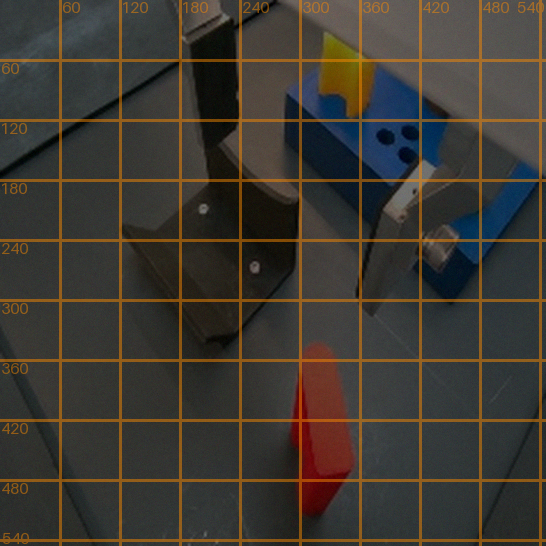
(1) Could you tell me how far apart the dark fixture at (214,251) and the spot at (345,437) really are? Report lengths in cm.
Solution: 20.3
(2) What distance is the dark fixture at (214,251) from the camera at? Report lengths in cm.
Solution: 34.3
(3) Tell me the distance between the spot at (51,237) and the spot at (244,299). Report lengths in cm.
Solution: 20.4
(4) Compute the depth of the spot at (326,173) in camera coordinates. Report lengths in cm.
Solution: 38.7
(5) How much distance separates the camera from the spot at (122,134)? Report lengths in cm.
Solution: 42.1
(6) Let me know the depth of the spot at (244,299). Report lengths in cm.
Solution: 32.1
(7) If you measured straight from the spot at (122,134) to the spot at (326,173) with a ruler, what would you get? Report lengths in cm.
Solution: 24.3
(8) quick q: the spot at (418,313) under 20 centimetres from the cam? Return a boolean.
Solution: false
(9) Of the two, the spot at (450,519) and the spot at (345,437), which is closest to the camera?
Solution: spot at (345,437)
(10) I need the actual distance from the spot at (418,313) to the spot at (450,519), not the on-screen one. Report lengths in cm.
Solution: 12.6
